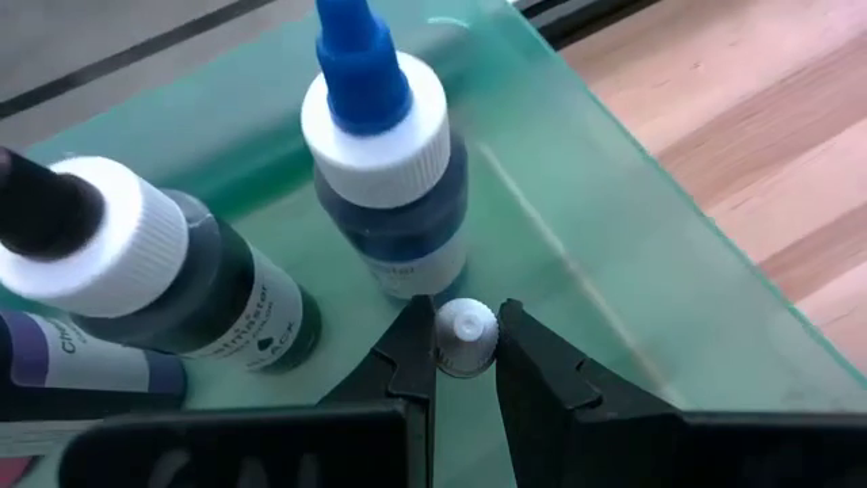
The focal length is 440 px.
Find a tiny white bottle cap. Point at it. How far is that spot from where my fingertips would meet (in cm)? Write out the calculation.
Where the fingertips would meet: at (477, 324), depth ≈ 11.0 cm
Tiny white bottle cap: at (468, 330), depth ≈ 9.5 cm
Forward = object depth - fingertip depth = 9.5 - 11.0 = -1.5 cm
Right of the fingertips ≈ -0.3 cm
Down from the fingertips ≈ -0.1 cm
Total distance = √(forward² + right² + down²) = √((-1.5)² + (-0.3)² + (-0.1)²) = 1.5 cm
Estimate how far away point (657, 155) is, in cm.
18.1
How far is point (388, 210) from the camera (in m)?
0.089
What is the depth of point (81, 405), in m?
0.114
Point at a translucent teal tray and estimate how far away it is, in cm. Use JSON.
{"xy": [598, 244], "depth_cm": 16.8}
